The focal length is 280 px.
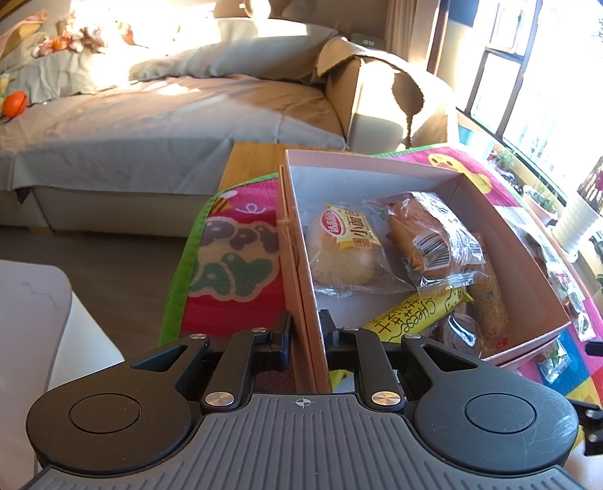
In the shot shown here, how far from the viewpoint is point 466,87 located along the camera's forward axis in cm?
261.5

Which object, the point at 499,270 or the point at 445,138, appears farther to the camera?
the point at 445,138

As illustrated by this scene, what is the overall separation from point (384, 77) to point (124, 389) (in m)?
0.690

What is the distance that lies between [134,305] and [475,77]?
3.739 m

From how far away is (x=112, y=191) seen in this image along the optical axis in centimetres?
67.8

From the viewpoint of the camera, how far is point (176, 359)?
7.6 centimetres

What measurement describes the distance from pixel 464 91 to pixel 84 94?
3.718m

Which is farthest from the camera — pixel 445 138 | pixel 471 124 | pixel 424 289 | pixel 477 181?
pixel 471 124

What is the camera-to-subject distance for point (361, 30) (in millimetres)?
964

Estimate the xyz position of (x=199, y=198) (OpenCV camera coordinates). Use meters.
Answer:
(-0.281, -0.138, 0.717)

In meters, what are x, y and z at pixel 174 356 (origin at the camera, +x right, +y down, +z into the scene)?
(-0.040, 0.034, 0.077)

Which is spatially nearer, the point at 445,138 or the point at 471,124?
the point at 445,138

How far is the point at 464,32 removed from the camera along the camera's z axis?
7.549 feet

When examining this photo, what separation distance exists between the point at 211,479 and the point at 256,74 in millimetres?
1236

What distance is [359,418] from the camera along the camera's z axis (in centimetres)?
5.2

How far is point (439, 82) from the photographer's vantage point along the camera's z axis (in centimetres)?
55.3

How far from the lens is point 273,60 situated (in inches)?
37.78

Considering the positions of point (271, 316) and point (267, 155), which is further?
point (267, 155)

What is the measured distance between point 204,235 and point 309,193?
0.323 ft

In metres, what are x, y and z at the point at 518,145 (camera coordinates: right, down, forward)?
(2.101, -1.020, 2.034)

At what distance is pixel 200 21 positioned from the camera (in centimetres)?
81.6

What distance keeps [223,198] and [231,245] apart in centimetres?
7.1

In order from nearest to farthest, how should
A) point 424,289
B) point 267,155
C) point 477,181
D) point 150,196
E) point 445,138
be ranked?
point 424,289
point 267,155
point 477,181
point 445,138
point 150,196
